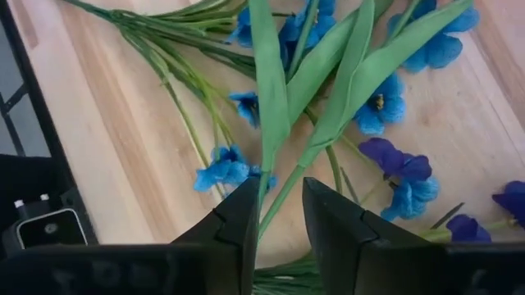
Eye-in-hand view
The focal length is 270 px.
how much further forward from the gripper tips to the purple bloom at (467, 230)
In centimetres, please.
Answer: roughly 0.7 cm
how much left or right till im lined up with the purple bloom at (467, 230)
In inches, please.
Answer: 3.5 in right
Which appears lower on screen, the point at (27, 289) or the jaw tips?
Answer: the point at (27, 289)
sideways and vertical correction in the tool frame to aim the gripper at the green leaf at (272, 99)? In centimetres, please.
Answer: 0.5 cm left; 3.0 cm up
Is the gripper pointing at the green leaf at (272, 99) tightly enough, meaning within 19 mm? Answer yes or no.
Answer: no
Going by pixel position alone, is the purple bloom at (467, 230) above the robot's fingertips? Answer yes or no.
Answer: no
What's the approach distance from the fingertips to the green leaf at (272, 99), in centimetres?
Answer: roughly 4.1 cm
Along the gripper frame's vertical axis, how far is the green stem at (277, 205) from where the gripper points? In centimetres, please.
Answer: 3.8 cm down
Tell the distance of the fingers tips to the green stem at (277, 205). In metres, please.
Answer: roughly 0.061 m
